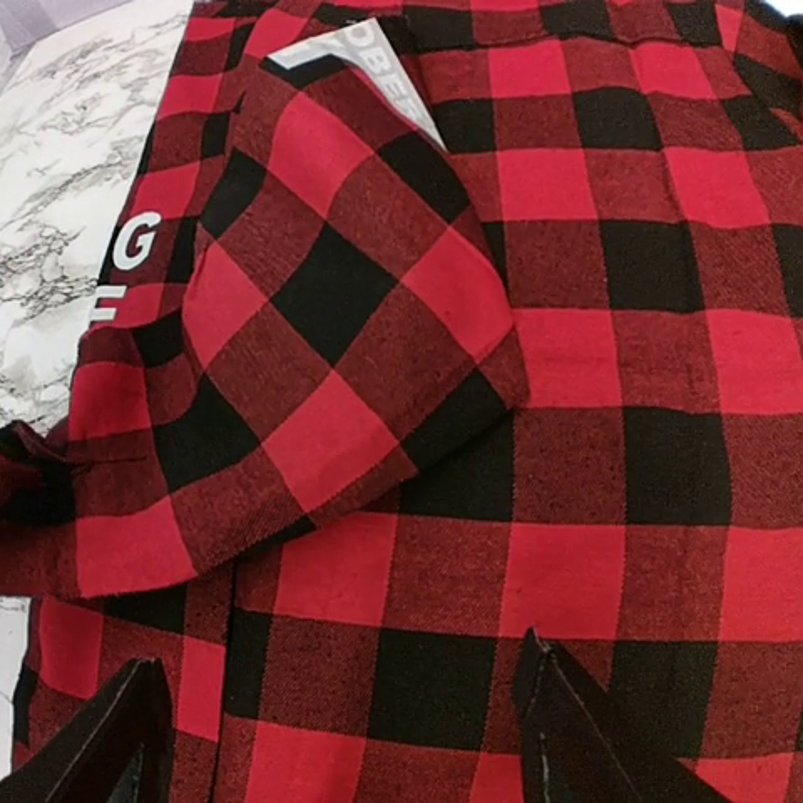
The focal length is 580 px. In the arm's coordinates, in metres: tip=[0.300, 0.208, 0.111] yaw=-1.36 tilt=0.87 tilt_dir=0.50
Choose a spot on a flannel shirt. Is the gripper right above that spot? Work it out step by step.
Flannel shirt: at (315, 492)
Going straight down, the gripper lands at: (419, 650)
Gap right in the image: about -0.028 m
Gap up in the image: about 0.053 m
Image right, in the arm's axes = (cos(yaw), sin(yaw)) = (cos(-1.36), sin(-1.36)) = (0.209, -0.978)
Image up, in the arm's axes = (-sin(yaw), cos(yaw)) = (0.978, 0.209)
Move = gap right * image right + gap up * image up = -0.028 * (0.209, -0.978) + 0.053 * (0.978, 0.209) = (0.046, 0.038) m
Goal = tip + move = (0.300, 0.208) + (0.046, 0.038) = (0.346, 0.246) m
Length of the move = sqrt(0.046^2 + 0.038^2) = 0.060 m
Lined up (within 0.02 m)? 0.060 >= 0.02, so no
